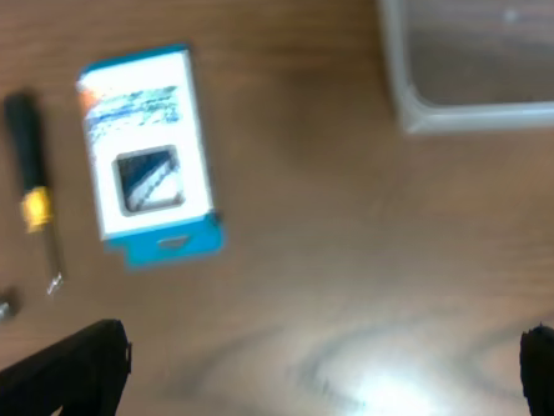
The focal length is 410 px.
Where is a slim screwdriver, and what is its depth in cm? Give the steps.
Pixel: (21, 118)
Edges: (17, 92), (54, 291)
Size in the image = sqrt((54 - 17)^2 + (291 - 92)^2) = 202 px
Actual size ≈ 15.5 cm
Distance from the camera = focal length * actual size / size in the image = 410 * 15.5 / 202 = 31.5 cm
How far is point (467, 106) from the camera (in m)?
0.293
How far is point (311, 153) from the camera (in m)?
0.299
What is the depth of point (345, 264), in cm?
29.5
